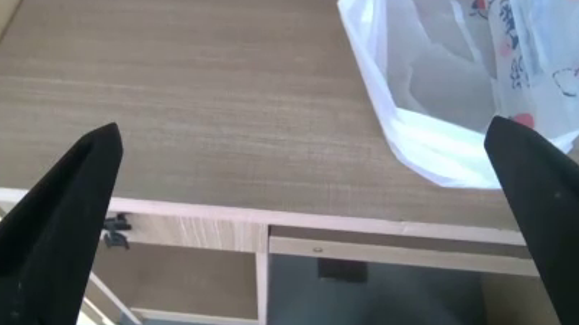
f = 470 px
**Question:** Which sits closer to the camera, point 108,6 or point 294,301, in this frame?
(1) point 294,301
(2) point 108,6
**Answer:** 2

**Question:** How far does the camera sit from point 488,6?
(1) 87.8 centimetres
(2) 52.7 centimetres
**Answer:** 2

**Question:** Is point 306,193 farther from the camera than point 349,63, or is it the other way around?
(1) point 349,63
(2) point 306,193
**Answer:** 1

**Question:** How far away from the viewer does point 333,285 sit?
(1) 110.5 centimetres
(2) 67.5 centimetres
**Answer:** 1

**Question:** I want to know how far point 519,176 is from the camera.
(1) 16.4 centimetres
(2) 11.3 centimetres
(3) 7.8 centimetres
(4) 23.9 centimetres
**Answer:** 2

